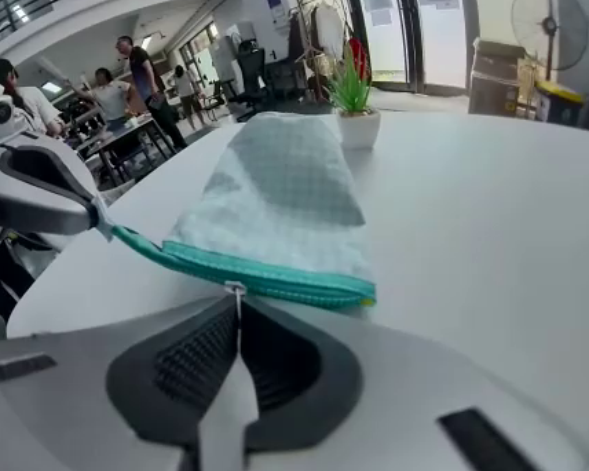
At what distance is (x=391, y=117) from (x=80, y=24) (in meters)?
3.88

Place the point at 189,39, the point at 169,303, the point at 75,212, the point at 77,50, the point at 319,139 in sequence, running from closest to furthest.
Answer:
the point at 75,212 → the point at 169,303 → the point at 319,139 → the point at 77,50 → the point at 189,39

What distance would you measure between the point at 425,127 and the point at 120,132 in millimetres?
2111

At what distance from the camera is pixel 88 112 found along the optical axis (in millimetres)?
1754

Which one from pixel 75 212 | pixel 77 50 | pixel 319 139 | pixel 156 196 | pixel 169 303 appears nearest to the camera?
pixel 75 212

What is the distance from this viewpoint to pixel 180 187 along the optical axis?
269 mm

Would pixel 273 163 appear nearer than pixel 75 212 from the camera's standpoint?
No

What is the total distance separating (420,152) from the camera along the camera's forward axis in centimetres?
23.2

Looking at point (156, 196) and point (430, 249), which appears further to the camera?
point (156, 196)

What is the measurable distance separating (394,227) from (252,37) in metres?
4.47

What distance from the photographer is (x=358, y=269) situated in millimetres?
143

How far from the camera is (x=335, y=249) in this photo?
155 millimetres

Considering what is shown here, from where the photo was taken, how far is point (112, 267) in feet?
0.56

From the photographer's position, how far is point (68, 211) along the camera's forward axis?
0.08m

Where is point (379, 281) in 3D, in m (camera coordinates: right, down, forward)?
(0.056, 0.031, 0.141)

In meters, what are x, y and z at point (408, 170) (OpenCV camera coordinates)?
(0.125, -0.065, 0.214)

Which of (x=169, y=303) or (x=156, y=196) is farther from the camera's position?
(x=156, y=196)

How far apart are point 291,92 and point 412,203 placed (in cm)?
388.7

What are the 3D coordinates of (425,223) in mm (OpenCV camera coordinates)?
(107, -6, 165)

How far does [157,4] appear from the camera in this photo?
1466mm

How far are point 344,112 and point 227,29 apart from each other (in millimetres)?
4642

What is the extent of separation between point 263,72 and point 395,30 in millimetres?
1924

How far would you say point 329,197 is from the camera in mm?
169
